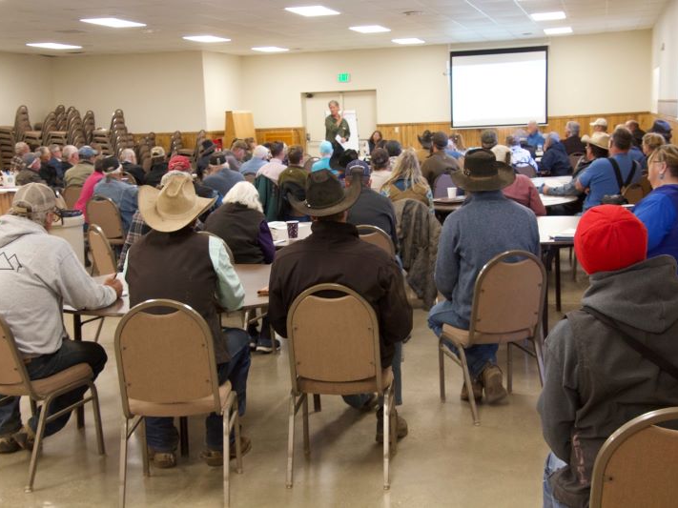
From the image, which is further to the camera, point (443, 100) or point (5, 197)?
point (443, 100)

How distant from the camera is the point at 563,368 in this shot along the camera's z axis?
1.86 metres

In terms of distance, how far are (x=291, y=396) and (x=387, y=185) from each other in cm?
281

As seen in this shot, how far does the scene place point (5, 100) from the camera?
49.1 feet

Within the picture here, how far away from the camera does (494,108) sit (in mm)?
16503

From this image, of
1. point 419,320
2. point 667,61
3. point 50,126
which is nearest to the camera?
point 419,320

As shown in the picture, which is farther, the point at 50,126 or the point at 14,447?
the point at 50,126

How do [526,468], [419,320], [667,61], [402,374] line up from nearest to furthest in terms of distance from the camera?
[526,468], [402,374], [419,320], [667,61]

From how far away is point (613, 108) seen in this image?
1617 cm

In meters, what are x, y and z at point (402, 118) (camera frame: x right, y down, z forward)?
(1.49, -3.15, 17.29)

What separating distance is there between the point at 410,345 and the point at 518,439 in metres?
1.64

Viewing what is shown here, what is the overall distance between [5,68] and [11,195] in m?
7.65

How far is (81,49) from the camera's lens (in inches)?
563

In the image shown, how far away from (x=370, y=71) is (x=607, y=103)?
5337mm

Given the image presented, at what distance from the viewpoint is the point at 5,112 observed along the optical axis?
14.9 meters

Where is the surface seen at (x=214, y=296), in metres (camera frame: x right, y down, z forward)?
(-0.55, 0.19, 3.29)

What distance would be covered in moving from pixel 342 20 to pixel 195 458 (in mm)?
9159

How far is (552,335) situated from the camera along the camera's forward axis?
1.92 meters

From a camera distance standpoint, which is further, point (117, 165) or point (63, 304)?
point (117, 165)

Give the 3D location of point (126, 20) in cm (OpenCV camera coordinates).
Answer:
(-299, -328, 1046)

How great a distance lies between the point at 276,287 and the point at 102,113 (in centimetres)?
1457

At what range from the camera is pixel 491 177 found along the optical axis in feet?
12.3

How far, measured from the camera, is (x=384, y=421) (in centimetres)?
315
